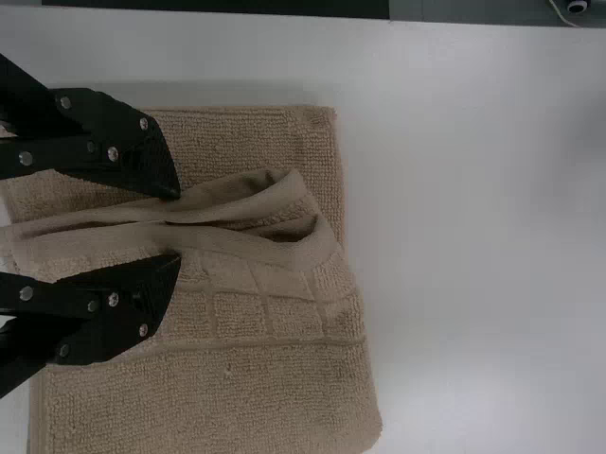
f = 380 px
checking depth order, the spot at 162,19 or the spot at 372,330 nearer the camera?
It's the spot at 162,19.
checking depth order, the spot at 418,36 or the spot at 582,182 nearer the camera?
It's the spot at 418,36.
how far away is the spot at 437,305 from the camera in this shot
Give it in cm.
About 26.9 cm from the camera.
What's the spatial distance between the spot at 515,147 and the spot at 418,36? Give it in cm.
Straight line: 10.7 cm.
